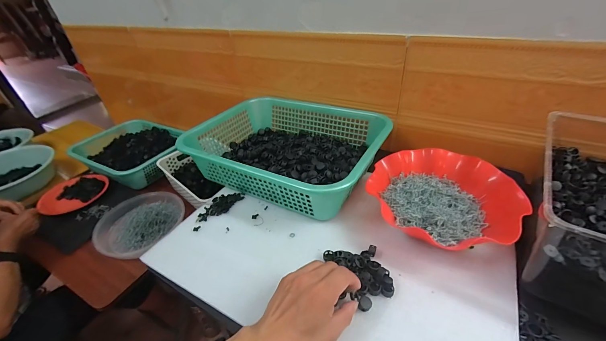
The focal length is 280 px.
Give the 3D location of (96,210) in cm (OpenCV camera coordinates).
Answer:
(-66.1, 12.8, 88.4)

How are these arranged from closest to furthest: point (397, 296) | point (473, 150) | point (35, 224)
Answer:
1. point (397, 296)
2. point (473, 150)
3. point (35, 224)

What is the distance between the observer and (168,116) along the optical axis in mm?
1193

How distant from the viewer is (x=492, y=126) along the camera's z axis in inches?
21.95

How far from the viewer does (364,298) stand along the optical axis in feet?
1.18

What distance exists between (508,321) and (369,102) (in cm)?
47.7

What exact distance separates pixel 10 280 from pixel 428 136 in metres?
1.03

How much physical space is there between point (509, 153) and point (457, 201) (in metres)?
0.18

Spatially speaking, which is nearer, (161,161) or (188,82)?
(161,161)

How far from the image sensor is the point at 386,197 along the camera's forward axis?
1.554 feet

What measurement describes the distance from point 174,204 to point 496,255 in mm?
841

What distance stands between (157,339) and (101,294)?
0.67 m

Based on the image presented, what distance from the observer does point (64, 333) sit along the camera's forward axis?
77.9 centimetres

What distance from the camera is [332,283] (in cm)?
30.2

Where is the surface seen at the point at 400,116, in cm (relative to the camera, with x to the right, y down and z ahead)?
(22.1, -12.3, 62.9)

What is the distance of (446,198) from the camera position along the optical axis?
0.48m

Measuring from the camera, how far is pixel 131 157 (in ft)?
3.48

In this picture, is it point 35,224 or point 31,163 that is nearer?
point 35,224

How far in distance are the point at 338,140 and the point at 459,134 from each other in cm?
26.2

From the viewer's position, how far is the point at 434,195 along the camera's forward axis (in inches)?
19.24

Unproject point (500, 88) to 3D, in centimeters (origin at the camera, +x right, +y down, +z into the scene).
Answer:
(37.3, -15.5, 52.1)

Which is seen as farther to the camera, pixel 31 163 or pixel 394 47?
pixel 31 163

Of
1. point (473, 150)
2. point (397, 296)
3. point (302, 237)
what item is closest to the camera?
point (397, 296)
